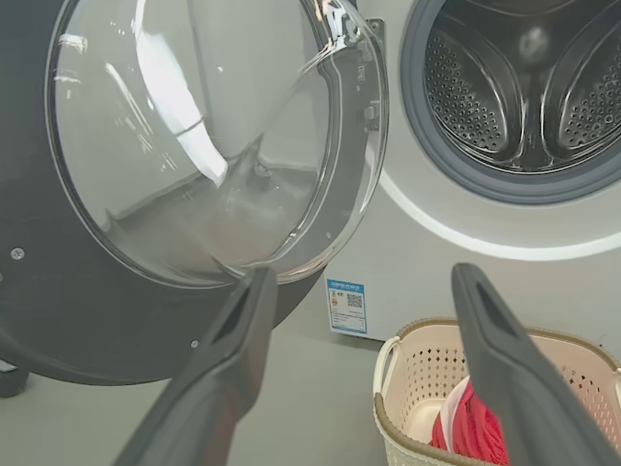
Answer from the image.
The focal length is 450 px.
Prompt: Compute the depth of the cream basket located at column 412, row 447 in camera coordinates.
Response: The depth is 43.0 cm.

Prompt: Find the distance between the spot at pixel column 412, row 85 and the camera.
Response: 54.0 cm from the camera.

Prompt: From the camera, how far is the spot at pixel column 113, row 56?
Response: About 26.2 cm from the camera.

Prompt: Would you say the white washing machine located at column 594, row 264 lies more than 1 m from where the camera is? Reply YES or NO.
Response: NO

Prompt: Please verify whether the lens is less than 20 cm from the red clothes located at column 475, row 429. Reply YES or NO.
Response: NO

